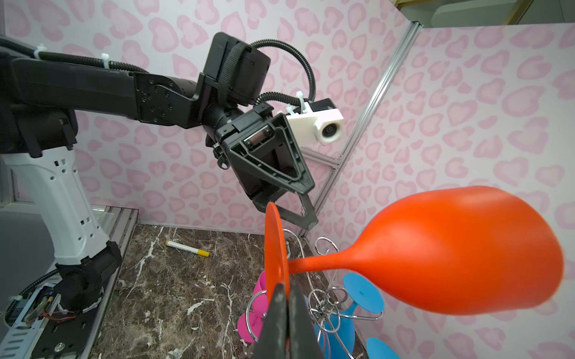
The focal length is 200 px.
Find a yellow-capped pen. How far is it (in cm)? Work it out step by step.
Location: (170, 243)
Edges: (165, 242), (208, 254)
Size in pixels = √((208 − 165)² + (254 − 242)²) = 45 px
True size ≈ 14.0 cm
Distance from the camera = focal length × true size ÷ size in pixels = 200 × 14.0 ÷ 45 = 62.2 cm
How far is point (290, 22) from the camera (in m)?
0.617
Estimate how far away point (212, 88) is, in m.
0.264
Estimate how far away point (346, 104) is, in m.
0.820
